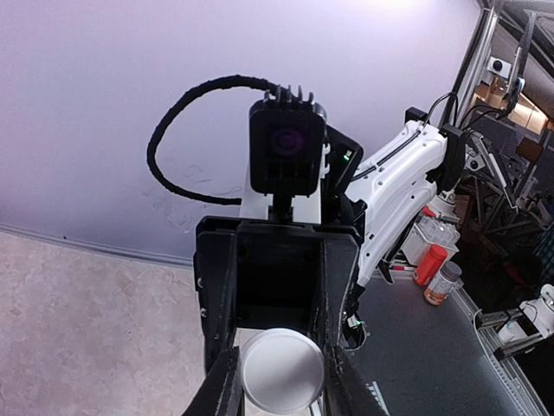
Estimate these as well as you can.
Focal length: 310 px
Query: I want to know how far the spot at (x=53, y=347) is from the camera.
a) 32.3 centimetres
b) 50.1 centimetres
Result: a
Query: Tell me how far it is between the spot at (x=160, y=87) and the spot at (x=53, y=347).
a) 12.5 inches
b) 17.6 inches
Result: b
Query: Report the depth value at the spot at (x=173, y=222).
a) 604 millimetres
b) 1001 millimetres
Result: a
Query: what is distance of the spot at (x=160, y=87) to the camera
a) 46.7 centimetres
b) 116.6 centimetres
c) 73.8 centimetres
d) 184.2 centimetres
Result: a
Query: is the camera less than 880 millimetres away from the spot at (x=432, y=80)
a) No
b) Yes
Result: b
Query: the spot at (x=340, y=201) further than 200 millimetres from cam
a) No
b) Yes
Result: b
